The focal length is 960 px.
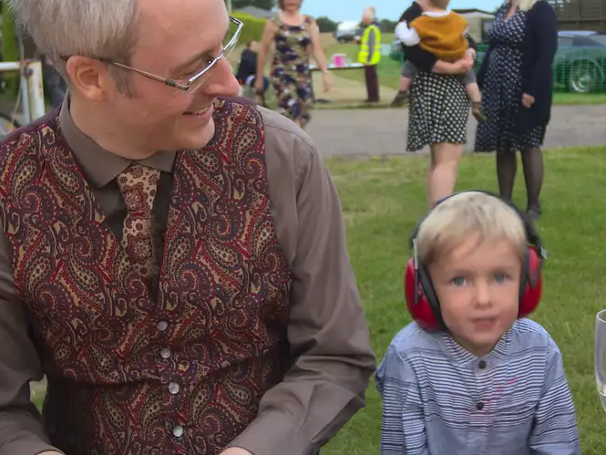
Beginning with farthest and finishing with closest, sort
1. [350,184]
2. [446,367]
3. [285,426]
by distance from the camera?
[350,184] > [446,367] > [285,426]

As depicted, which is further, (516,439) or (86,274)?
(516,439)

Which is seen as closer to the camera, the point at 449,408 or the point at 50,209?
the point at 50,209

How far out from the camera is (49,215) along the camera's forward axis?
70.5 inches

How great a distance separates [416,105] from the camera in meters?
7.01

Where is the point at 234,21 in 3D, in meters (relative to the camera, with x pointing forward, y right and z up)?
(1.93, -0.14, 0.41)

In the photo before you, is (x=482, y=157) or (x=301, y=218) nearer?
(x=301, y=218)

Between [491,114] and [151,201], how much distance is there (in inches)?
206

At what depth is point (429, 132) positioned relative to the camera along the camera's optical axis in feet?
22.8

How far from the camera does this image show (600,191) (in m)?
7.82

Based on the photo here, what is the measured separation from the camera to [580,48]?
19405 millimetres

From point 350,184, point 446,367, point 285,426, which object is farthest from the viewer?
point 350,184

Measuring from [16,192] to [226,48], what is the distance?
465 millimetres

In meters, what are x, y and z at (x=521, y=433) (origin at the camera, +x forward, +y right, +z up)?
(2.32, 0.54, -0.50)

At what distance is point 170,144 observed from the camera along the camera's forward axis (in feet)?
5.92

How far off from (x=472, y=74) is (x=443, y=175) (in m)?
0.90

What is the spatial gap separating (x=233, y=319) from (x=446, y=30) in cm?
531

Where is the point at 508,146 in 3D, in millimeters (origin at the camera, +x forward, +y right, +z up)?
(6740, 1464, 579)

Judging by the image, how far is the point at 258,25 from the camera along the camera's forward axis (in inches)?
1107

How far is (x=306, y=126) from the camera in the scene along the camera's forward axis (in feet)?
38.8

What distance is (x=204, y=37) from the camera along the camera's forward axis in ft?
5.61

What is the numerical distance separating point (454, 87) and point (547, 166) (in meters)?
2.68

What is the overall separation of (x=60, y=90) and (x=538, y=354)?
7.25 m
